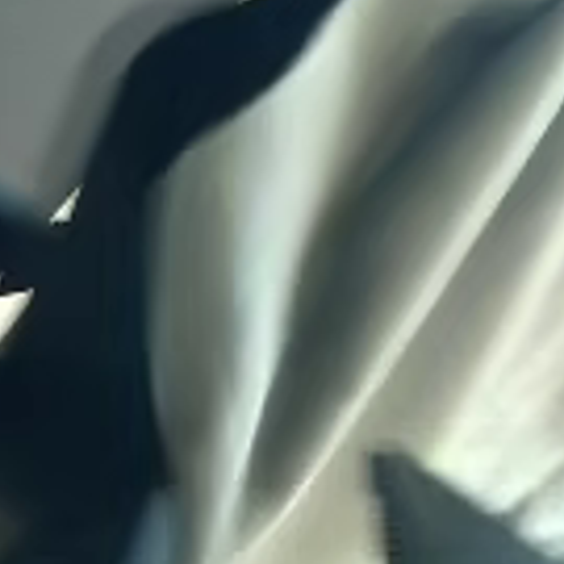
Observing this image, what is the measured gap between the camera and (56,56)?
12.3 cm

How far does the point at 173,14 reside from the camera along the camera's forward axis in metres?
0.14

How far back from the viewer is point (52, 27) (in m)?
0.12

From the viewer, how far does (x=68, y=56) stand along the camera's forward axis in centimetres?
12.4

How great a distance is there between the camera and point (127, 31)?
0.13 metres

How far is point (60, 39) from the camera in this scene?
0.12m

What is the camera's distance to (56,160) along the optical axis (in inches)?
5.07
